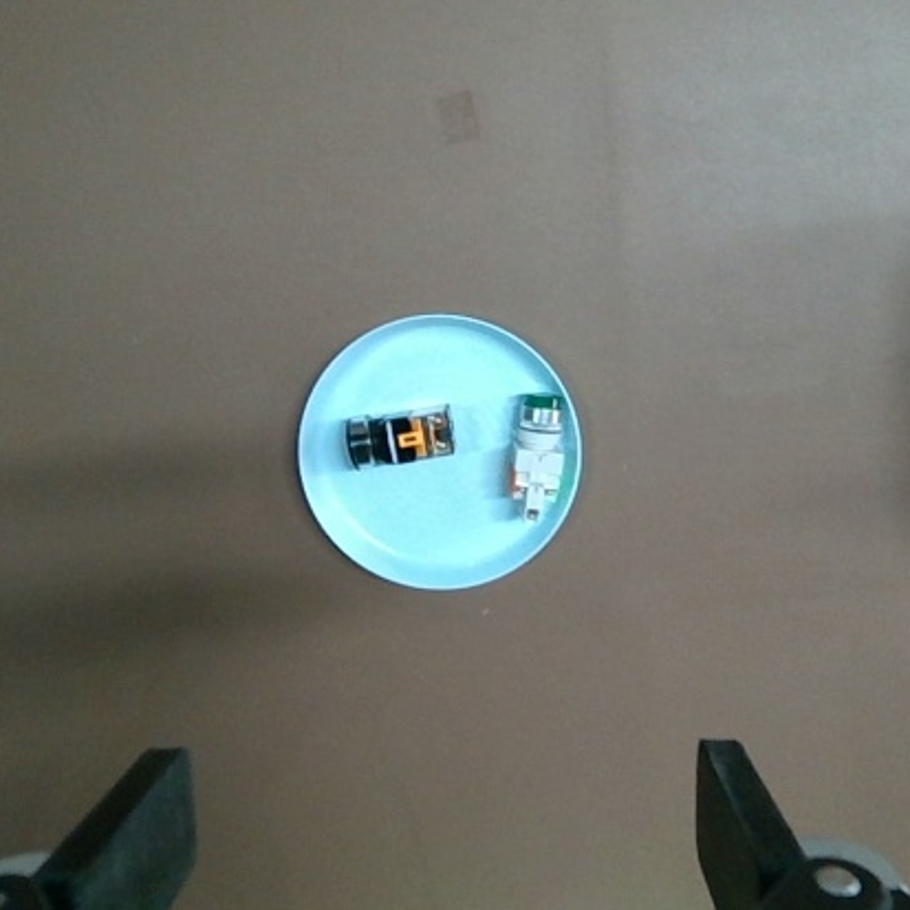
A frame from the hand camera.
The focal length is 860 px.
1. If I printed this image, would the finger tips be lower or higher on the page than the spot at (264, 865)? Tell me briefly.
In the image, the finger tips appear higher than the spot at (264, 865).
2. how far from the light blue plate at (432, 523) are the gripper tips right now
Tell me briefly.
Approximately 17 in.
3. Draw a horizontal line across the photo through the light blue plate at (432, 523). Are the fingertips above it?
No.
